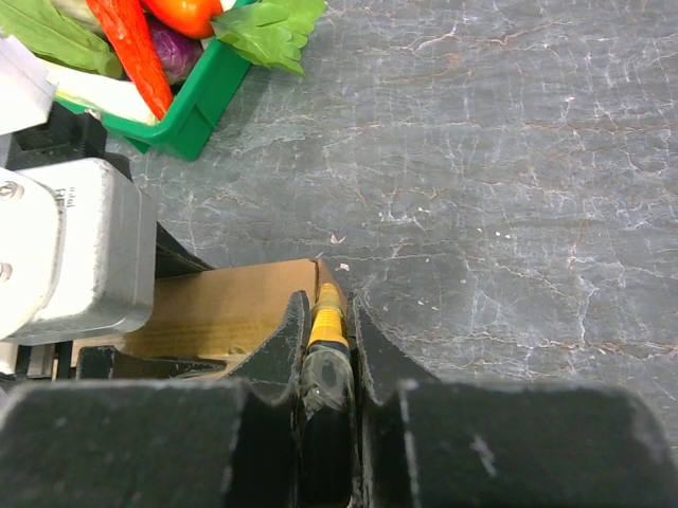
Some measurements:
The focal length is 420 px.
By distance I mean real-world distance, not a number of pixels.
distance from the point at (648, 46) to the point at (521, 78)? Reply in plain English. -> Around 100 mm, point to point.
Would the point at (622, 288) be farther from the viewpoint than the point at (351, 64)? Return a boolean. -> False
Give me the range from the camera to the point at (136, 32). Reply in plain English. -> 337 mm from the camera.
Looking at this photo, what's the depth of the point at (667, 325)? Reply in plain English. -> Estimated at 263 mm.
Need depth of the point at (648, 46) from the camera. Reply in plain English. -> Its depth is about 333 mm.
Depth estimate for the point at (521, 78), please. Reply in plain English. -> The depth is 347 mm.
Determine the distance from the point at (351, 64) to the point at (622, 288). Reply in plain English. -> Looks like 294 mm.
Depth to the point at (246, 182), please. Reply in plain English. -> The depth is 370 mm.
